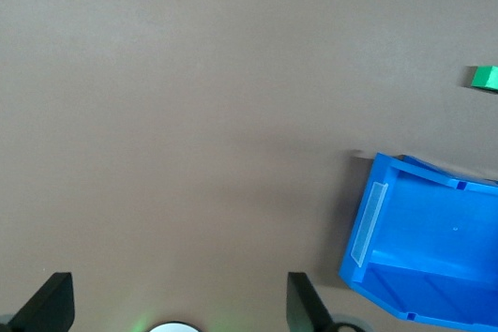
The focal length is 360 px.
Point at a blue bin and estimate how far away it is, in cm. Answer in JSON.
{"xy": [422, 256], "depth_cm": 71.9}
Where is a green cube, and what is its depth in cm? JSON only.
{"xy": [487, 78], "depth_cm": 60.7}
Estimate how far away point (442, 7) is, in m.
0.603
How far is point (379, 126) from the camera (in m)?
0.655
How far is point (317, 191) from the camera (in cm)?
68.9
